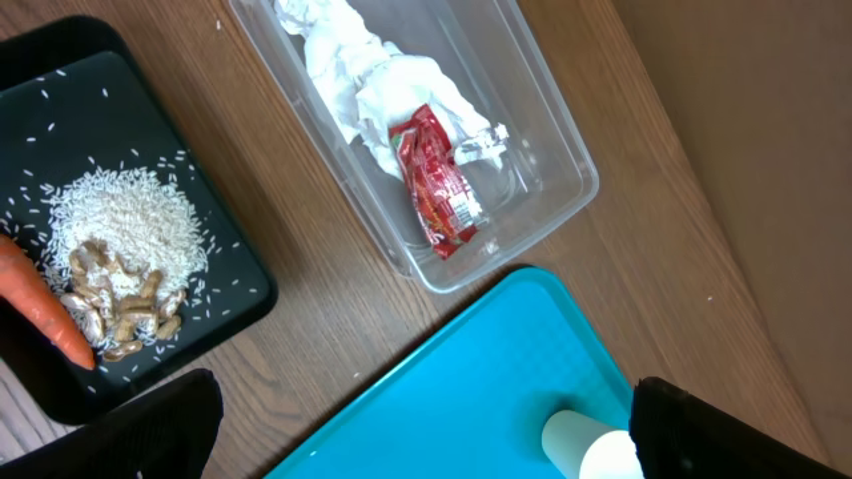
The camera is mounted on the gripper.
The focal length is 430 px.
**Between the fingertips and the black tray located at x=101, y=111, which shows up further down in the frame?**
the fingertips

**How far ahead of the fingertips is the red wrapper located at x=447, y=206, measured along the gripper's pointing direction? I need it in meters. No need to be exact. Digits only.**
0.30

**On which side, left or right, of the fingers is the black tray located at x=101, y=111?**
left

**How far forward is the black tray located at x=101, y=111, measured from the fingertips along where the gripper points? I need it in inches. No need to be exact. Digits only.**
12

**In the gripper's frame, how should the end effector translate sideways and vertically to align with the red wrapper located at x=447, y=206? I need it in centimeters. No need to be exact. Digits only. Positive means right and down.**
[2, 7]

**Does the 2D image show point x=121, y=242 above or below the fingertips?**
above

